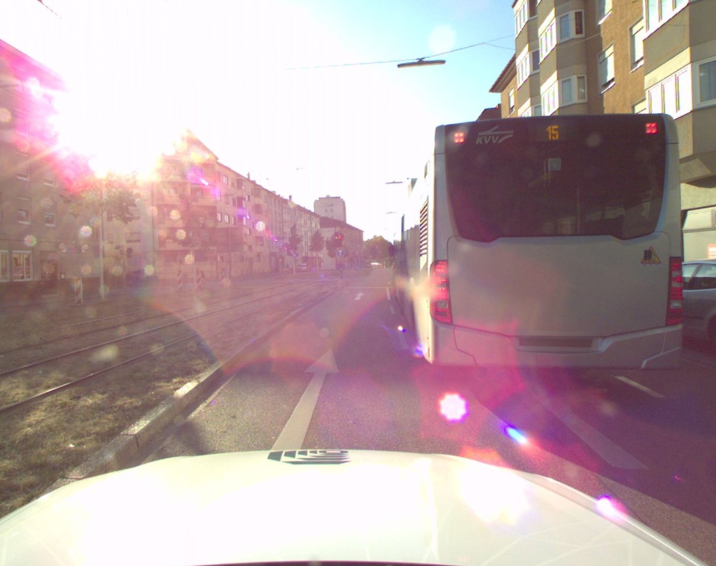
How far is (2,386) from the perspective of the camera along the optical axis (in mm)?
6114

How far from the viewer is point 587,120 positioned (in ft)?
17.6

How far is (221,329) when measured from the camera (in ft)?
37.4

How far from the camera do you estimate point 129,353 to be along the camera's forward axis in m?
8.49

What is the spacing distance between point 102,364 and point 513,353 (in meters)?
6.09

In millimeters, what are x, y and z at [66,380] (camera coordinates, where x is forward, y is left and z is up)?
(6284, 3964, -1310)

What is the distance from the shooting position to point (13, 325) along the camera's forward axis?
12740mm

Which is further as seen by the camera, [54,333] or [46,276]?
[46,276]

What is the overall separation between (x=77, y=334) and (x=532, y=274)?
10473mm

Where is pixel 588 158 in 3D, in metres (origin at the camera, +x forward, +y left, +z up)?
(5.34, -2.34, 1.28)

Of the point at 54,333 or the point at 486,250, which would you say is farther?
the point at 54,333

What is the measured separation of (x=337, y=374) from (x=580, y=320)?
122 inches

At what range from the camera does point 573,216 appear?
537 cm

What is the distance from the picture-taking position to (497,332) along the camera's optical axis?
524cm

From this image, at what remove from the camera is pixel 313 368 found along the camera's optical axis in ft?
23.9

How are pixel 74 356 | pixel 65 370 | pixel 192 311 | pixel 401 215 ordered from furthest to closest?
pixel 192 311 > pixel 401 215 > pixel 74 356 > pixel 65 370

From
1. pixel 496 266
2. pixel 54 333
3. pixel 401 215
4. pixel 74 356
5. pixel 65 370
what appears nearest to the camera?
pixel 496 266

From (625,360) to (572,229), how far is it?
1.41m

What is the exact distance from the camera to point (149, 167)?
188ft

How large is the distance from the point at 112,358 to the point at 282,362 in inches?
119

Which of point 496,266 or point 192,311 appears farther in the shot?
point 192,311

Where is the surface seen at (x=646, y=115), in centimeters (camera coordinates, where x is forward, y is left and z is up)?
(533, -289, 169)

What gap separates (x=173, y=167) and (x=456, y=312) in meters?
61.2
